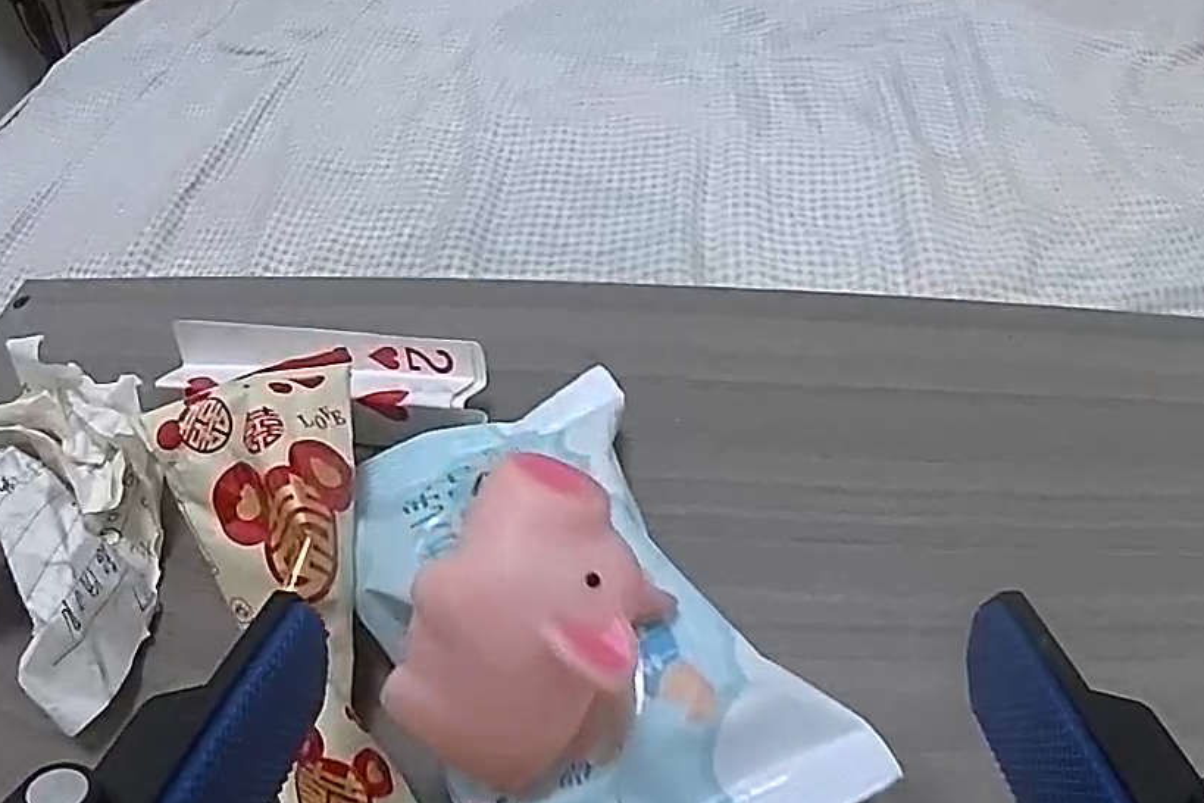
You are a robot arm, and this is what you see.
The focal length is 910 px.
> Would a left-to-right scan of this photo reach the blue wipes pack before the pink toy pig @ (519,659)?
no
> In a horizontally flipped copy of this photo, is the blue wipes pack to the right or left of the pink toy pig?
left
